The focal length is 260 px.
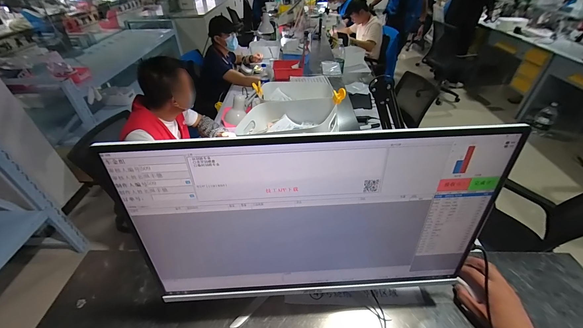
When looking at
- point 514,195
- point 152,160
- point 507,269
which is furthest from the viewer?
point 514,195

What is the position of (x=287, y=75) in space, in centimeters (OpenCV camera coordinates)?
(-2.5, -50.0, 144.6)

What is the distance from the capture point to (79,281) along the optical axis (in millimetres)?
579

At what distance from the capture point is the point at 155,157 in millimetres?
318

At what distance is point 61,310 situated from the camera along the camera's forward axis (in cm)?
52.6

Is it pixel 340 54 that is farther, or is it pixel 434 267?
pixel 340 54

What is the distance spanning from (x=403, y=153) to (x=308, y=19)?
2.226 metres

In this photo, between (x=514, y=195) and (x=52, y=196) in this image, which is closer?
(x=514, y=195)

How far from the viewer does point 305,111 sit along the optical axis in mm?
897

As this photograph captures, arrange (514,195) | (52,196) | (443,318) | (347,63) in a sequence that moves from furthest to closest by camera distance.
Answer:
(347,63), (52,196), (514,195), (443,318)

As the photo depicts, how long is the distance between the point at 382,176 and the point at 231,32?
195.0 centimetres

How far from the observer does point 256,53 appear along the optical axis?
223.3cm

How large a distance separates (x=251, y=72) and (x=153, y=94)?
3.933 ft

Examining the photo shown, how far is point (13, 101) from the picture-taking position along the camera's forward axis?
1.648 m

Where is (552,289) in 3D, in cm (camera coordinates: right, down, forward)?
(54.3, 26.1, 53.4)

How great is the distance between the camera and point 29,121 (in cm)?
173.2

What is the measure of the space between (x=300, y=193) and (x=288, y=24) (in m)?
2.141

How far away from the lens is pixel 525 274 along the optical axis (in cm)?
55.9

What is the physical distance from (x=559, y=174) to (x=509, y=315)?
172.7cm

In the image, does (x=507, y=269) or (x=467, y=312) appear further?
(x=507, y=269)

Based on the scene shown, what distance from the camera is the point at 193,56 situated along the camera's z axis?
2215mm

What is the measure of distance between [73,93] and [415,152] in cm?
217.2

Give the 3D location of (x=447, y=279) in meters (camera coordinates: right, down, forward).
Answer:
(0.283, 0.209, 0.466)
